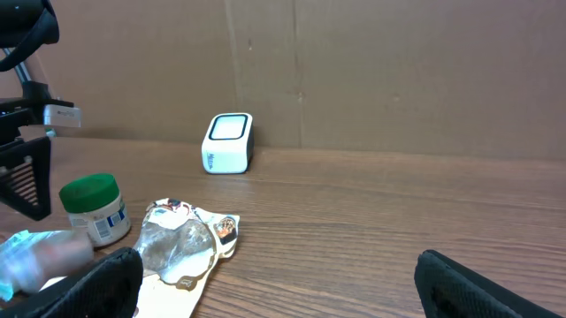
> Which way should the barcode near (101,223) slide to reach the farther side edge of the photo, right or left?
right
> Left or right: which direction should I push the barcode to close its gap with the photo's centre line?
right
